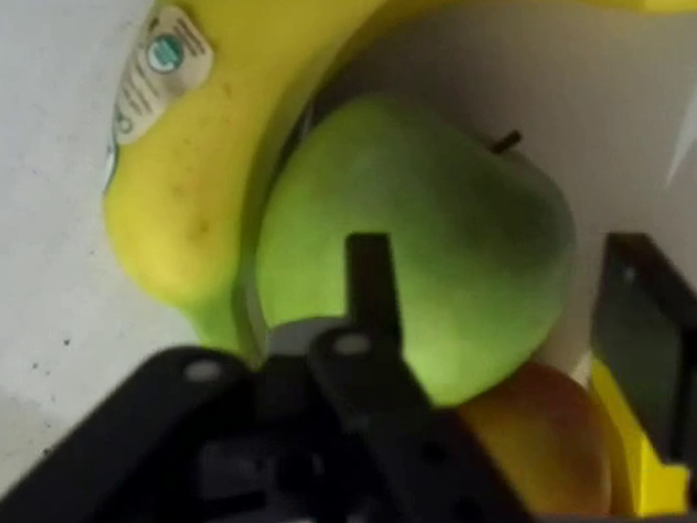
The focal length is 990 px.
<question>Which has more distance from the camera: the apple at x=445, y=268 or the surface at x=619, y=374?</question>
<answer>The apple at x=445, y=268</answer>
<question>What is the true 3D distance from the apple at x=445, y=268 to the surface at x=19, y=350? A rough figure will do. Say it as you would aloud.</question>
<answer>Four inches</answer>
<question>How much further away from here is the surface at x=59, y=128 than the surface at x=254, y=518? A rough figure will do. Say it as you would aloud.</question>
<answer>Four inches</answer>
